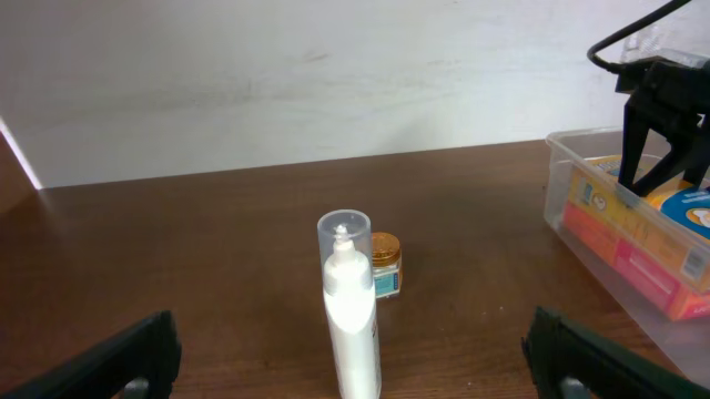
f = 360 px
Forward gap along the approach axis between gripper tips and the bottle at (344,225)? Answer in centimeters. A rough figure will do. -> 10
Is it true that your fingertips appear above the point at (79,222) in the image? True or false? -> False.
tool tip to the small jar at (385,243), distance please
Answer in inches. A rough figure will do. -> 9
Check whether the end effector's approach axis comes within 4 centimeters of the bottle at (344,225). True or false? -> True.
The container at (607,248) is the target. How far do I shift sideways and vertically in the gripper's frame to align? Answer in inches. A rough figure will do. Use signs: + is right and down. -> 9, 4
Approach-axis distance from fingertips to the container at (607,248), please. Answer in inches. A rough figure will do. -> 8
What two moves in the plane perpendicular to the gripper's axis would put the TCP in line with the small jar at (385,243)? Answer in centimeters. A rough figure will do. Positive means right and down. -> 3, 10
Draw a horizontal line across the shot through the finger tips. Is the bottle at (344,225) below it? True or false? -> False.
